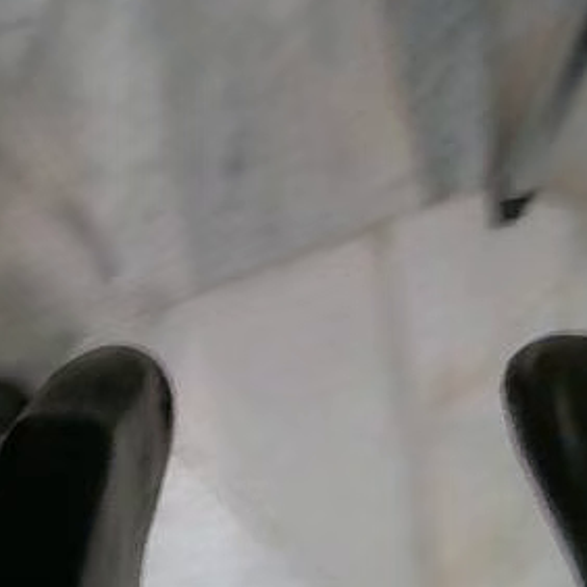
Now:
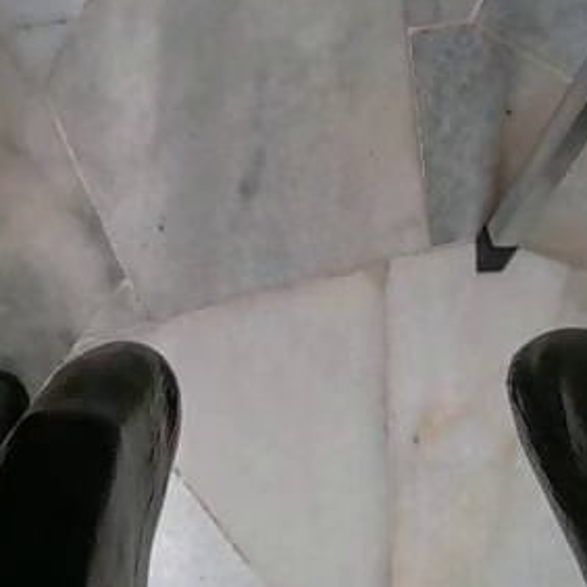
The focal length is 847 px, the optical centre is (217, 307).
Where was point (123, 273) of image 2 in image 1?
[117, 268]
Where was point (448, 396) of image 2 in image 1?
[465, 355]
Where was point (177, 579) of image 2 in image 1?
[209, 572]
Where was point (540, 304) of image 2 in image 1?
[550, 251]
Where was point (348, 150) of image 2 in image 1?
[331, 117]
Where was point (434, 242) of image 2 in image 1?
[431, 200]
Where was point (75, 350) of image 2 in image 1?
[70, 355]
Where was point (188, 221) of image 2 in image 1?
[177, 208]
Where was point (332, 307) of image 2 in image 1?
[333, 278]
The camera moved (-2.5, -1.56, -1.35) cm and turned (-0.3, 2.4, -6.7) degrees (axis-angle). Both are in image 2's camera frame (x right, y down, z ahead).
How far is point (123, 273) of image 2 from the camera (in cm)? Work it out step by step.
Same point in image 1: (117, 268)
Lens distortion: small
Without the rotation = (117, 268) rotated by (0.3, -2.4, 6.7) degrees = (86, 250)
Parallax in x = 86 − 123 = -37 px
Pixels from centre = 86 − 217 = -131 px
Depth = (focal length × move right − pixels from centre × move ahead) ÷ parallax = (847 × (-2.5) − (-131) × (-1.35)) ÷ (-37) = (-2117.5 − 176.85) ÷ (-37) = -2294.35 ÷ (-37) = 62.0 cm
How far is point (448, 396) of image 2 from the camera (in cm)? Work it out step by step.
Same point in image 1: (465, 355)
Lens distortion: small
Without the rotation = (465, 355) rotated by (0.3, -2.4, 6.7) degrees = (420, 376)
Parallax in x = 420 − 448 = -28 px
Pixels from centre = 420 − 217 = 203 px
Depth = (focal length × move right − pixels from centre × move ahead) ÷ parallax = (847 × (-2.5) − 203 × (-1.35)) ÷ (-28) = (-2117.5 − (-274.05)) ÷ (-28) = -1843.45 ÷ (-28) = 65.8 cm
